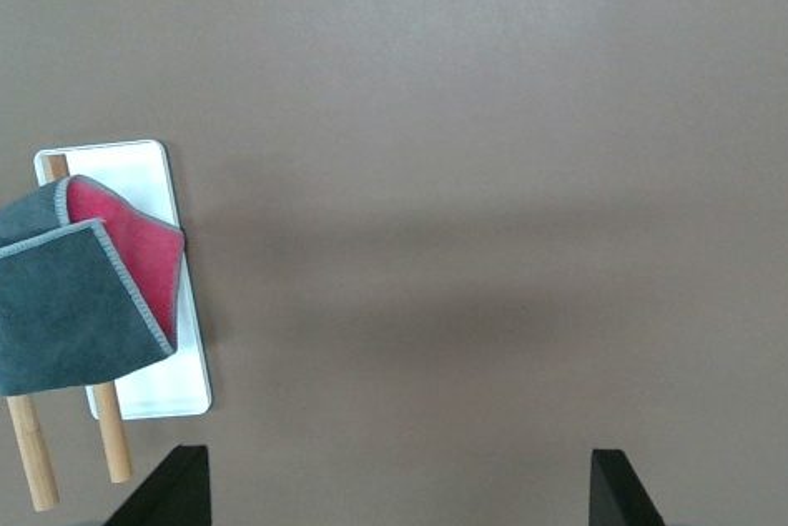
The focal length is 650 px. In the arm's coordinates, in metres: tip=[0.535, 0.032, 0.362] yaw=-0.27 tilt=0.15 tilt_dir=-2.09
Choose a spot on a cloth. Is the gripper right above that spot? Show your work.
Cloth: at (64, 277)
Where the gripper would land: (448, 187)
Offset right in the picture ≈ -0.250 m
Offset up in the picture ≈ -0.033 m
Picture right, in the arm's axes = (cos(yaw), sin(yaw)) = (cos(-0.27), sin(-0.27)) = (0.964, -0.267)
Picture up, in the arm's axes = (-sin(yaw), cos(yaw)) = (0.267, 0.964)
Move = offset right * picture right + offset up * picture up = -0.250 * (0.964, -0.267) + (-0.033) * (0.267, 0.964) = (-0.250, 0.035) m
Target = tip + move = (0.535, 0.032) + (-0.250, 0.035) = (0.285, 0.067) m
Length of the move = sqrt((-0.250)^2 + 0.035^2) = 0.252 m
Lined up (within 0.02 m)? 0.252 >= 0.02, so no
